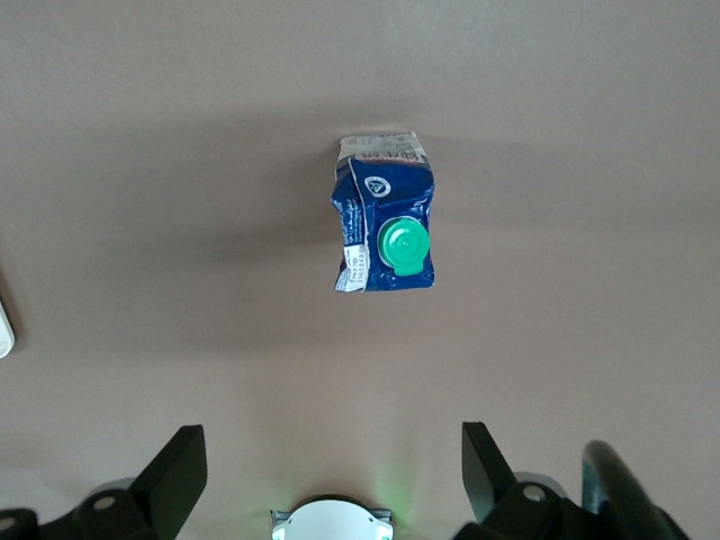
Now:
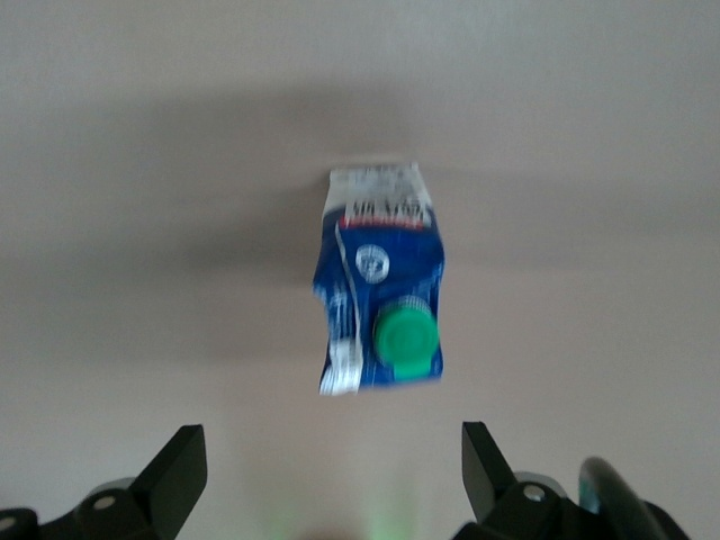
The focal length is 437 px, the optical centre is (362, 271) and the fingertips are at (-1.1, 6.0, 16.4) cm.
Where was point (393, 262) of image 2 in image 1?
[394, 185]
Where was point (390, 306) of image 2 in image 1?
[392, 220]
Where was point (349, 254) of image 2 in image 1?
[359, 179]
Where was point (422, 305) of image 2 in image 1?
[416, 220]
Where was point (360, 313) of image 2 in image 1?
[368, 222]
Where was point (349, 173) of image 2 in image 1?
[357, 139]
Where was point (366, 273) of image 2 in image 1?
[372, 190]
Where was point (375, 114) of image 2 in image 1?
[379, 90]
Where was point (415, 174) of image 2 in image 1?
[413, 139]
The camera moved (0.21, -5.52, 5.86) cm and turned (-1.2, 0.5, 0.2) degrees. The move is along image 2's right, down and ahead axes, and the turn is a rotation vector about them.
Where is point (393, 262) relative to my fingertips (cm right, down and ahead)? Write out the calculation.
In image 1: (394, 185)
Lens distortion: small
Corrected for the turn = (394, 185) rotated by (1.2, -0.5, -0.2) degrees = (390, 175)
Parallax in y = 175 - 262 = -87 px
Pixels from centre = 175 - 271 = -96 px
Depth = (focal length × move down - pixels from centre × move ahead) / parallax = (437 × (-5.52) - (-96) × 5.86) / (-87) = (-2412.24 - (-562.56)) / (-87) = -1849.68 / (-87) = 21.3 cm
Right of the camera = (x - centre x) × depth / focal length = (393 - 362) × 21.3 / 437 = 1.5 cm
Down from the camera = (y - centre y) × depth / focal length = (262 - 271) × 21.3 / 437 = -0.4 cm
From the fingertips = (right, down, depth) - fingertips = (1.5, -0.4, 21.3) - (-1.1, 6.0, 16.4) = (2.6, -6.4, 4.9) cm
Between the fingers? no
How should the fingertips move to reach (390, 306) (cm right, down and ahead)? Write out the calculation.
In image 1: (392, 220)
Lens distortion: small
Corrected for the turn = (392, 220) rotated by (1.2, -0.5, -0.2) degrees = (388, 211)
Parallax in y = 211 - 306 = -95 px
Pixels from centre = 211 - 271 = -60 px
Depth = (focal length × move down - pixels from centre × move ahead) / parallax = (437 × (-5.52) - (-60) × 5.86) / (-95) = (-2412.24 - (-351.6)) / (-95) = -2060.64 / (-95) = 21.7 cm
Right of the camera = (x - centre x) × depth / focal length = (390 - 362) × 21.7 / 437 = 1.4 cm
Down from the camera = (y - centre y) × depth / focal length = (306 - 271) × 21.7 / 437 = 1.7 cm
From the fingertips = (right, down, depth) - fingertips = (1.4, 1.7, 21.7) - (-1.1, 6.0, 16.4) = (2.5, -4.3, 5.3) cm
Between the fingers? no
